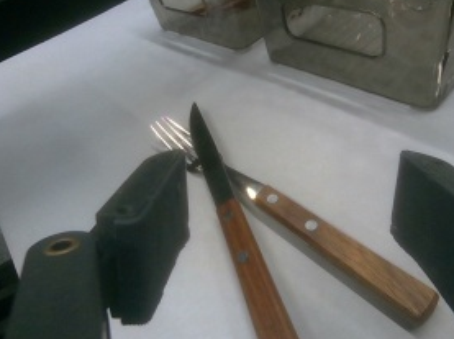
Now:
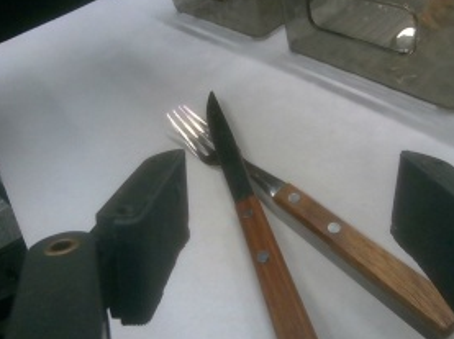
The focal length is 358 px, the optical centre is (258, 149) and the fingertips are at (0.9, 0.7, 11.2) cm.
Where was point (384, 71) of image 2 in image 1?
[359, 75]
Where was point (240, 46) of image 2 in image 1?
[222, 59]
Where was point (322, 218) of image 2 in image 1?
[299, 217]
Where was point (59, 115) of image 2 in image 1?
[49, 132]
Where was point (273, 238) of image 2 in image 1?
[252, 238]
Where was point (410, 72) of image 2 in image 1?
[384, 75]
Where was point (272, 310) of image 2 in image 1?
[252, 308]
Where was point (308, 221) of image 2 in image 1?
[287, 221]
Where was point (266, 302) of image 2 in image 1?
[246, 300]
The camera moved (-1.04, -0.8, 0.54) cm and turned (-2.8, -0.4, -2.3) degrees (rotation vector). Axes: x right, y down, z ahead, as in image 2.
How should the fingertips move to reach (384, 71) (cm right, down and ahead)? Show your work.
In image 1: (359, 75)
Lens distortion: small
With the camera's turn undone = (359, 75) rotated by (2.8, 0.4, 2.3) degrees = (366, 61)
Shift in x = 366 − 384 = -18 px
Pixels from centre = 366 − 258 = 108 px
Depth = (focal length × move right − pixels from centre × move ahead) ÷ shift = (358 × (-1.04) − 108 × 0.54) ÷ (-18) = (-372.32 − 58.32) ÷ (-18) = -430.64 ÷ (-18) = 23.9 cm
Right of the camera = (x − centre x) × depth ÷ focal length = (384 − 258) × 23.9 ÷ 358 = 8.4 cm
Down from the camera = (y − centre y) × depth ÷ focal length = (71 − 149) × 23.9 ÷ 358 = -5.2 cm
Offset = (right, down, depth) − fingertips = (8.4, -5.2, 23.9) − (0.9, 0.7, 11.2) = (7.5, -5.9, 12.7) cm
If I closed now, would that point be between the fingertips? no
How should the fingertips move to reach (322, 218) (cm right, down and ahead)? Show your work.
In image 1: (299, 217)
Lens distortion: small
With the camera's turn undone = (299, 217) rotated by (2.8, 0.4, 2.3) degrees = (299, 201)
Shift in x = 299 − 322 = -23 px
Pixels from centre = 299 − 258 = 41 px
Depth = (focal length × move right − pixels from centre × move ahead) ÷ shift = (358 × (-1.04) − 41 × 0.54) ÷ (-23) = (-372.32 − 22.14) ÷ (-23) = -394.46 ÷ (-23) = 17.2 cm
Right of the camera = (x − centre x) × depth ÷ focal length = (322 − 258) × 17.2 ÷ 358 = 3.1 cm
Down from the camera = (y − centre y) × depth ÷ focal length = (218 − 149) × 17.2 ÷ 358 = 3.3 cm
Offset = (right, down, depth) − fingertips = (3.1, 3.3, 17.2) − (0.9, 0.7, 11.2) = (2.2, 2.6, 6.0) cm
If I closed now, would that point be between the fingertips? no
